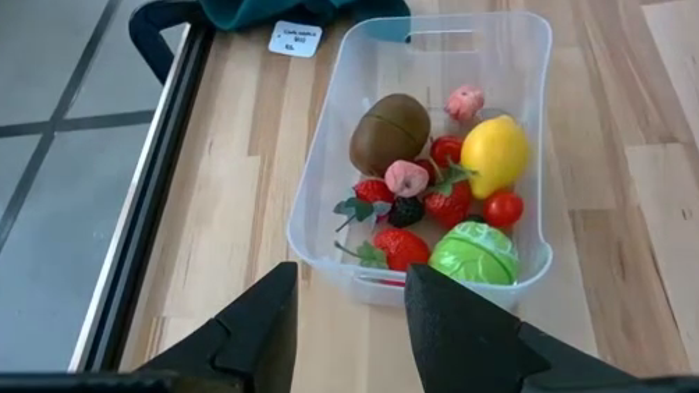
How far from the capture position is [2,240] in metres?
1.597

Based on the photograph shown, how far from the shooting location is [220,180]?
386 mm

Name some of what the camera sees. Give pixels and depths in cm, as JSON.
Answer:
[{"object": "green ball", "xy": [476, 255], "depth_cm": 24.7}, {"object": "yellow lemon", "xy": [493, 155], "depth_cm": 29.5}, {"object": "brown kiwi", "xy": [389, 131], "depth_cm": 31.6}]

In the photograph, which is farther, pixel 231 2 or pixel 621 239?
pixel 231 2

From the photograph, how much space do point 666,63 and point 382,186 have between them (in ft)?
0.788

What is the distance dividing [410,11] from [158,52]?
288 millimetres

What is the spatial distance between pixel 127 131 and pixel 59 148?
32.8cm

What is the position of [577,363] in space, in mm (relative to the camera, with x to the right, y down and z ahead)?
(31, 23, 64)

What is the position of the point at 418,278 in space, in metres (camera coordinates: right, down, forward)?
(0.015, 0.017, 0.097)

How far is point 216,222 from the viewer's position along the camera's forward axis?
364 millimetres

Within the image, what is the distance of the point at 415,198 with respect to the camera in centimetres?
31.7

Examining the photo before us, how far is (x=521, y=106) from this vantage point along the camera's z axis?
0.364 m

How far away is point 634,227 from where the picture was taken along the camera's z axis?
0.981 ft

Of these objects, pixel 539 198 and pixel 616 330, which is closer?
pixel 616 330

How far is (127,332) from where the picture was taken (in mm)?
325

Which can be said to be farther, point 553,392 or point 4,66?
point 4,66

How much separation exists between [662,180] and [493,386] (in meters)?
0.309

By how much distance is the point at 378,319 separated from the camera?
0.299 meters
